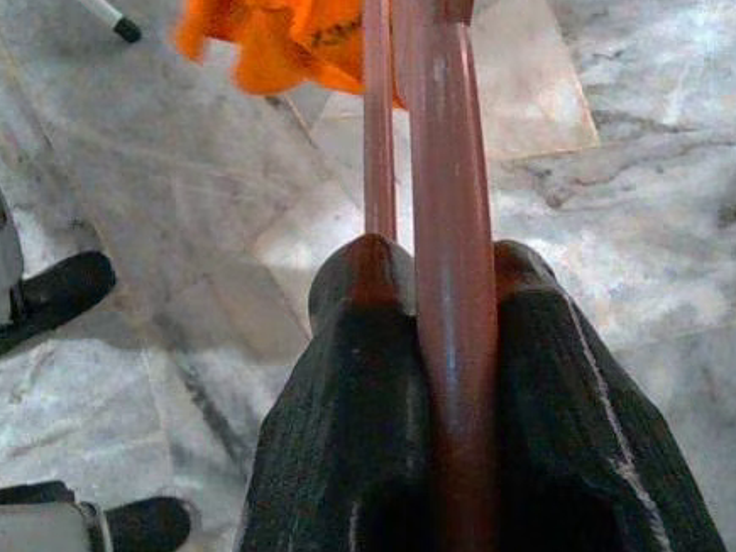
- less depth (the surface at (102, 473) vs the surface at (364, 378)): the surface at (364, 378)
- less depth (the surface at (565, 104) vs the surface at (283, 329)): the surface at (283, 329)
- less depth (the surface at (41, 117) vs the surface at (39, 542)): the surface at (39, 542)
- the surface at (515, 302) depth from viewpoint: 72 millimeters
